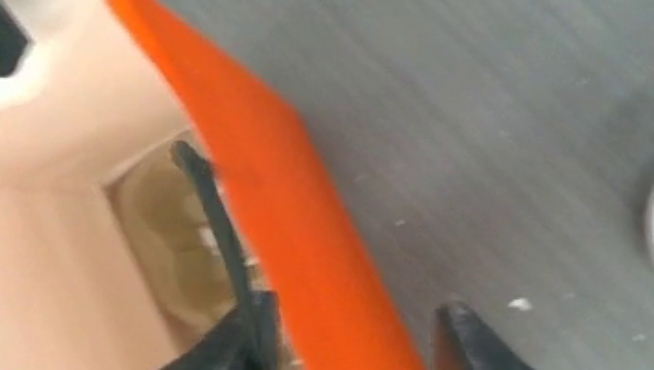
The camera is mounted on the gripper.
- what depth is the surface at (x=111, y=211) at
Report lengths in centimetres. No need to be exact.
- 46cm
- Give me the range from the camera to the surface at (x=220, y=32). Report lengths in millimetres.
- 489mm
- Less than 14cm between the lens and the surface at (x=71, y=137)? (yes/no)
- no
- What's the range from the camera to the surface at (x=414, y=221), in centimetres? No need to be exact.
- 46cm
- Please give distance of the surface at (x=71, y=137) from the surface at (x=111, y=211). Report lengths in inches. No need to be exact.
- 5in
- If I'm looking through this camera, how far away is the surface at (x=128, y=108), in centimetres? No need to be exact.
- 35cm
